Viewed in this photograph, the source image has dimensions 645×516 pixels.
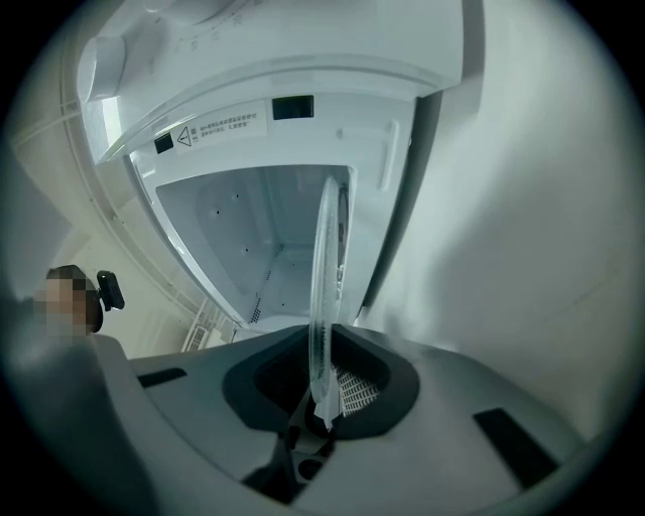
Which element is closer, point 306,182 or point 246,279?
point 246,279

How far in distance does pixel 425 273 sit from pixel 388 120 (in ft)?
0.325

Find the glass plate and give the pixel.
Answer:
(325, 282)

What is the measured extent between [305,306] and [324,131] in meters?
0.317

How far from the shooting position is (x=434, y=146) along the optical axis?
0.072 meters

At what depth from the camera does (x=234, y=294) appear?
234mm

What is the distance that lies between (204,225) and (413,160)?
0.793ft

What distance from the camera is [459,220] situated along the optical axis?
0.064 meters

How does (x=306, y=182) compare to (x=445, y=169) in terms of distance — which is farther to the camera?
(x=306, y=182)

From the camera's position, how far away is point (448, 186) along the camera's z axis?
68 millimetres

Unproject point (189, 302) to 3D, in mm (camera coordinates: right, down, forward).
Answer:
(-2160, 771, 1926)

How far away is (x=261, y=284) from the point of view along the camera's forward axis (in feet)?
1.108

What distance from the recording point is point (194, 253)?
0.487 feet

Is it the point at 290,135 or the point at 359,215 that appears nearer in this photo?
the point at 290,135

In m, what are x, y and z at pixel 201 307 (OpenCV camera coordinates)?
(-1.986, 0.854, 1.995)

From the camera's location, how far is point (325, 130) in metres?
0.068

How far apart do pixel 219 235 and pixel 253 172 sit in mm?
158

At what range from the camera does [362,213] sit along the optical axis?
0.102 meters
